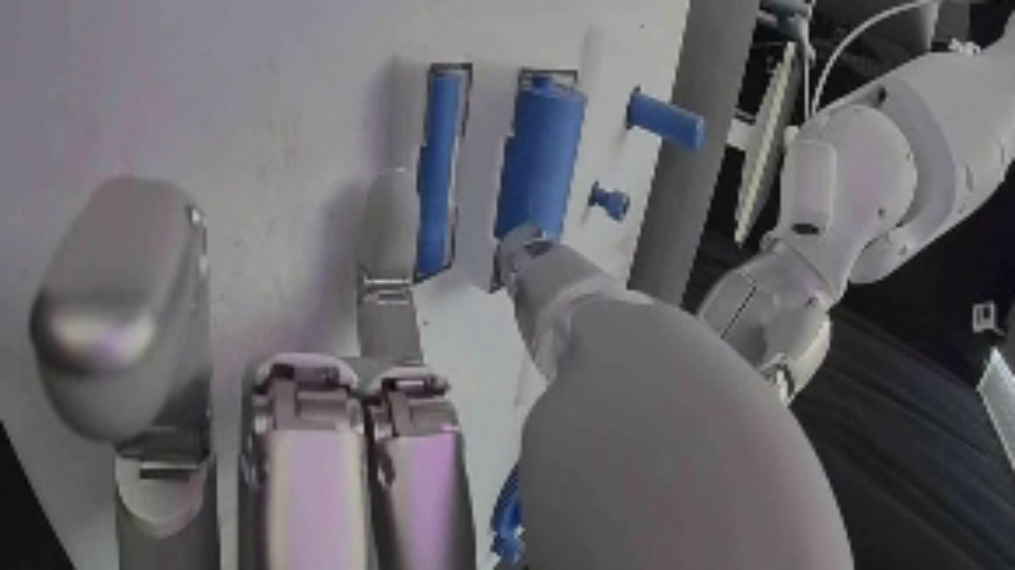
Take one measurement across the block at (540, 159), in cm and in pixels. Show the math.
True size ≈ 2.6 cm
Edge pixels: (504, 153), (576, 165)
Size in the image = √((576 - 504)² + (165 - 153)²) = 73 px
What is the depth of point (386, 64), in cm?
12.5
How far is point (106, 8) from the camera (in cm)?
6.6
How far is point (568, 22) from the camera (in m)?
0.188
